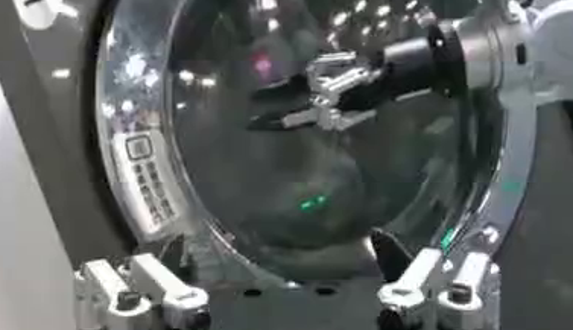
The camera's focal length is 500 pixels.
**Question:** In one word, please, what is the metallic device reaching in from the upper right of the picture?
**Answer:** Gripper

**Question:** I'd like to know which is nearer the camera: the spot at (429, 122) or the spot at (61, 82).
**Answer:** the spot at (61, 82)

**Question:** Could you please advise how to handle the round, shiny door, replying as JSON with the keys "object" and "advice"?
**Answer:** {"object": "round door", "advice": "Hold it by the rim and move it gently, taking care not to scratch or knock the shiny surface."}

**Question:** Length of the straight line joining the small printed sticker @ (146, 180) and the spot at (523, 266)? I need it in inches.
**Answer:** 18.9 inches

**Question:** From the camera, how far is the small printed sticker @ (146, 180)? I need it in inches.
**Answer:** 19.0 inches

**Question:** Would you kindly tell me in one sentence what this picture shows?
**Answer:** A robotic gripper reaches in front of a round, shiny appliance door with a printed label on its rim, while more gripper fingers are visible along the bottom edge.

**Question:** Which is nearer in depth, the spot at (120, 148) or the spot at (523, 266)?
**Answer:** the spot at (120, 148)

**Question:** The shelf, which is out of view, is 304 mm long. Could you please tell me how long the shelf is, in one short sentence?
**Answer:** The shelf is 304 mm long.

